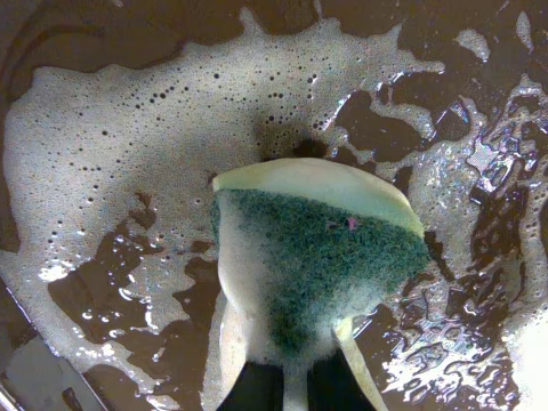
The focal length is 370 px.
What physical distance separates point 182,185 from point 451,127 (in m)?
0.082

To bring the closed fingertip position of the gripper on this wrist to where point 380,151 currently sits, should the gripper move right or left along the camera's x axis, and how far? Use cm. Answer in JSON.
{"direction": "right", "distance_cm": 2.6}

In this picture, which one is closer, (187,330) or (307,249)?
(307,249)

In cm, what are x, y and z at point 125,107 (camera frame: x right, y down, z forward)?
(-3.8, -2.5, 9.7)

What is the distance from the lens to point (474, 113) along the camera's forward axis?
107 millimetres

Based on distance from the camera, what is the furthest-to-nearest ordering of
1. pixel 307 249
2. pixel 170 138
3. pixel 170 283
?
pixel 170 283
pixel 170 138
pixel 307 249

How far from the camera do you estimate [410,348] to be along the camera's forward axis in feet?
0.498

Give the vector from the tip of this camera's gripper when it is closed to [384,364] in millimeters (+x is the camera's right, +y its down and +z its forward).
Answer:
(41, 34, 59)

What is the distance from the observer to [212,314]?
130mm

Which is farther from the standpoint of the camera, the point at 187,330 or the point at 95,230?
the point at 187,330

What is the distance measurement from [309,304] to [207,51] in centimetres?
6.5

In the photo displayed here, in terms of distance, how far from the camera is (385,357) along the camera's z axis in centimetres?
15.2

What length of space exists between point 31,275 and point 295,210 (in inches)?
3.42

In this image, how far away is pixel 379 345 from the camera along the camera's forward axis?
0.486 ft

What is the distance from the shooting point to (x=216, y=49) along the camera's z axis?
93 mm

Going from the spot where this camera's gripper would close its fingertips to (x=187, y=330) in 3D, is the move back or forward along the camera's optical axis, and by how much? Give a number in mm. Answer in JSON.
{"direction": "forward", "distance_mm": 37}

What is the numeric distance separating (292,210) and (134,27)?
2.25 inches

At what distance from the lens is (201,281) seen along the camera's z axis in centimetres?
12.3

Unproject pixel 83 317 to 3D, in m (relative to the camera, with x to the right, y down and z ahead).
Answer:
(-0.062, 0.037, 0.125)

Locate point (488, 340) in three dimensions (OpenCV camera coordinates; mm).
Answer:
(94, 60, 156)

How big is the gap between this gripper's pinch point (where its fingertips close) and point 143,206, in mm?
57

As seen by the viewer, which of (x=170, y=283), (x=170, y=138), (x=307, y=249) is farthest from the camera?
(x=170, y=283)

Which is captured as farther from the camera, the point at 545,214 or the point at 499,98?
the point at 545,214

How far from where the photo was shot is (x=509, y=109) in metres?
0.108

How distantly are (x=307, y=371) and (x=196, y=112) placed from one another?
69 millimetres

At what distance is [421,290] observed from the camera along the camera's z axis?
137 mm
